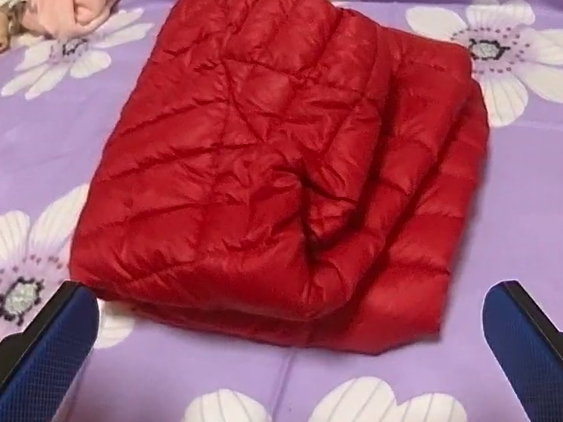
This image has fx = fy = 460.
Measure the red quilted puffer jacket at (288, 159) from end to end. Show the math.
True span ≈ 21.2 cm
Edges: (242, 336), (330, 4)
Span in pixels = √((330 - 242)² + (336 - 4)²) = 343 px
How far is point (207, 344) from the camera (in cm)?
27.4
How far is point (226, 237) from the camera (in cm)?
20.9
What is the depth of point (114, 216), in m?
0.246
